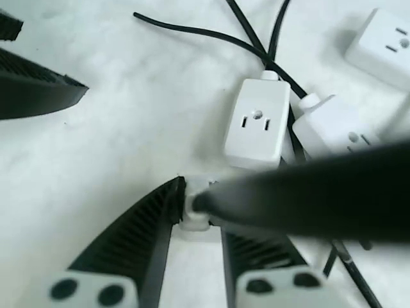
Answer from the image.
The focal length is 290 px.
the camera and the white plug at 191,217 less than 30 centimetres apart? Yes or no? Yes.
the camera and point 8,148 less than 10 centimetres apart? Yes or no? No.
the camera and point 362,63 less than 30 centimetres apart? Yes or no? Yes.
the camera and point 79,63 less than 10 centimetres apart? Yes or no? No.
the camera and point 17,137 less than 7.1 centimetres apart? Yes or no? No.
